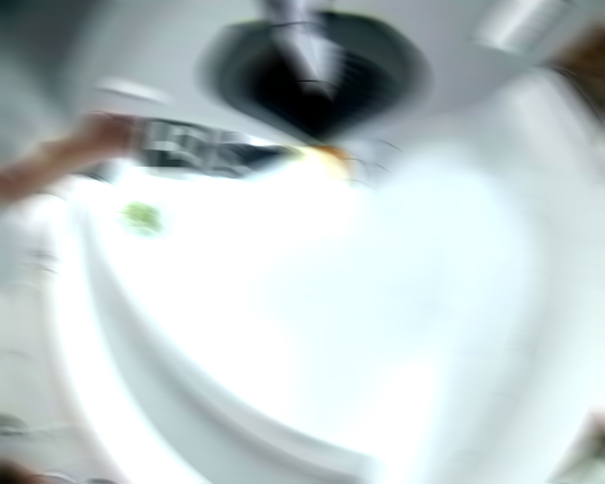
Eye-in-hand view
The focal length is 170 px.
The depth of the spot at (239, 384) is 14.0 inches.
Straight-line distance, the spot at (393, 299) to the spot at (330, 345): 6.1 inches.
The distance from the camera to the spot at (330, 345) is 12.7 inches.
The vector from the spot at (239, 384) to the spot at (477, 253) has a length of 22.4 inches.
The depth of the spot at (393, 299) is 12.1 inches.
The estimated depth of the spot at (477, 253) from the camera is 8.4 inches.
